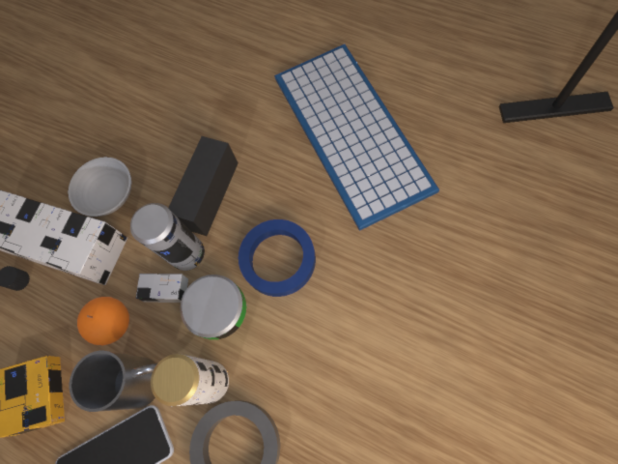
Quick one: depth of the keyboard at (355, 137)? Reply in plain English. The range from the camera to the keyboard at (355, 137) is 69.0 centimetres.
Quick sanity check: the spot at (215, 165) more than 40 centimetres out from the camera? Write 1 for yes and 0 for no. 1
The cap at (14, 278) — depth? Reply in plain English. The cap at (14, 278) lies at roughly 65.1 centimetres from the camera.
How long would a straight line from the spot at (579, 230) to the keyboard at (355, 137) be? Reply in plain English. Taking depth into account, the spot at (579, 230) and the keyboard at (355, 137) are 34.1 centimetres apart.
